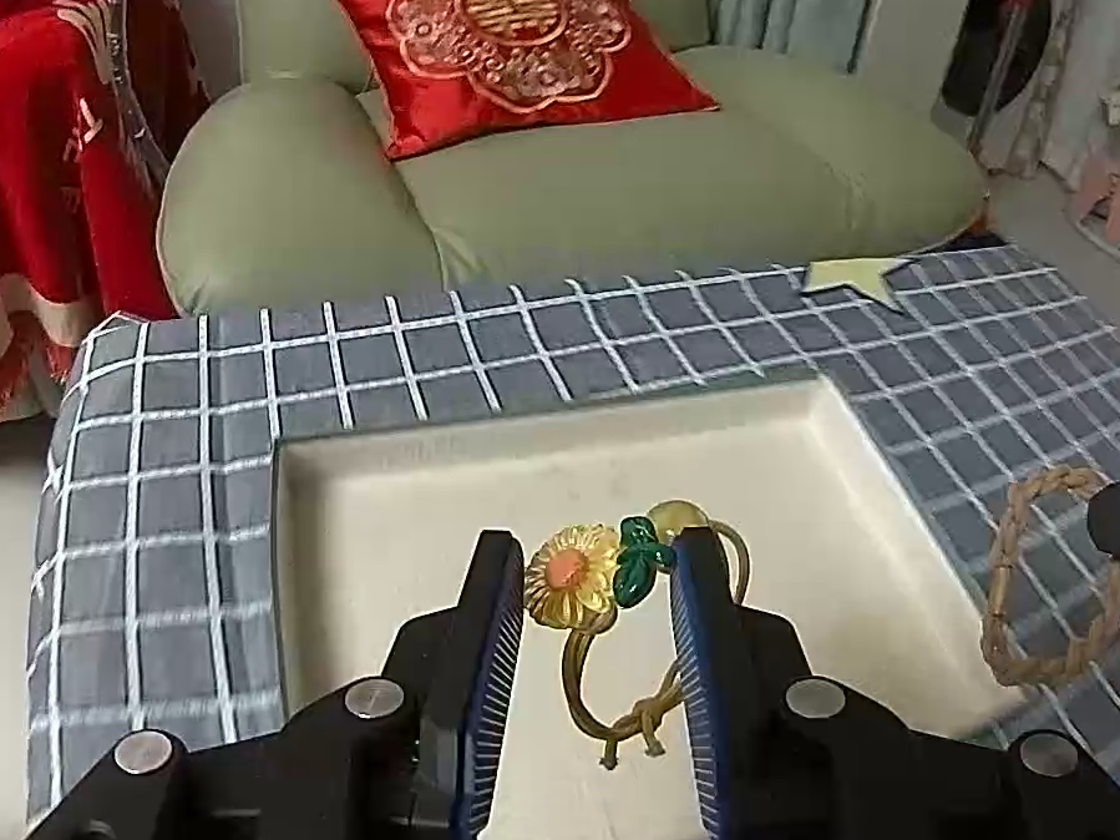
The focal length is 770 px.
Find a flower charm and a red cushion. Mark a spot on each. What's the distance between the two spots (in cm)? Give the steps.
Flower charm: pixel (572, 568), depth ≈ 12.9 cm
Red cushion: pixel (516, 29), depth ≈ 89.1 cm
Offset across the image ≈ 45.2 cm
Depth offset = 89.1 - 12.9 = 76.2 cm
Straight-line distance = sqrt(offset across the image^2 + depth offset^2) = sqrt(45.2^2 + 76.2^2) = 88.6 cm
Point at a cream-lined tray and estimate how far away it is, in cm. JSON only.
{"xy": [378, 517], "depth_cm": 34.4}
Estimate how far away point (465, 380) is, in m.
0.427
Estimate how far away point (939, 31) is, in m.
1.280
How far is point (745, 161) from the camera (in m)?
0.860
